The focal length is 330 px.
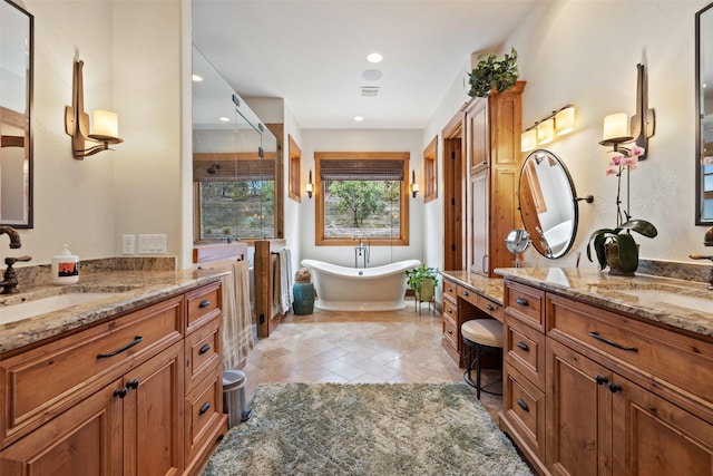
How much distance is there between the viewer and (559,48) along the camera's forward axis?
2.23 meters

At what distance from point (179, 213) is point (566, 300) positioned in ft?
6.43

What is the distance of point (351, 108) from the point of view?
4.64 meters

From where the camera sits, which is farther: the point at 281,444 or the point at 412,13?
the point at 412,13

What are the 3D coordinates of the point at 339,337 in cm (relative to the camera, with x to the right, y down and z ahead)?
(-19, 108, 361)

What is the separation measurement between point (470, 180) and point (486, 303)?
1.40m

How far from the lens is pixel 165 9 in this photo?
6.18 feet

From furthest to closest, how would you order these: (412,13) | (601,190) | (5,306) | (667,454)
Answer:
(412,13) > (601,190) > (5,306) > (667,454)

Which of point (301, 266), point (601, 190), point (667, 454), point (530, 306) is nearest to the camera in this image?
point (667, 454)

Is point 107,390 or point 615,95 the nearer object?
point 107,390

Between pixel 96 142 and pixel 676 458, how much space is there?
102 inches

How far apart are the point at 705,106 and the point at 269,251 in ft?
10.9

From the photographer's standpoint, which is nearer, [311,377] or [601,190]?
[601,190]

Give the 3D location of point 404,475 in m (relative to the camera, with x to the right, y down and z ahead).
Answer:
(0.23, 1.11, 1.56)

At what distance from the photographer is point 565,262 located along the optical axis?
2.18m

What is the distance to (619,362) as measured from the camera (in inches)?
41.2

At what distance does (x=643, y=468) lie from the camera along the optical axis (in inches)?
38.2

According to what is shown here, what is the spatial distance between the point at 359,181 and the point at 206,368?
14.7 ft

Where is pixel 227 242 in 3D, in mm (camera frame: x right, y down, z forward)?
(-1017, 35, 2625)

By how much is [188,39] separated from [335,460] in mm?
2511

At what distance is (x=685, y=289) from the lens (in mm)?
1251

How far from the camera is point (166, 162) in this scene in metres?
1.89

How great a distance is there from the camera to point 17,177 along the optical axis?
4.45ft
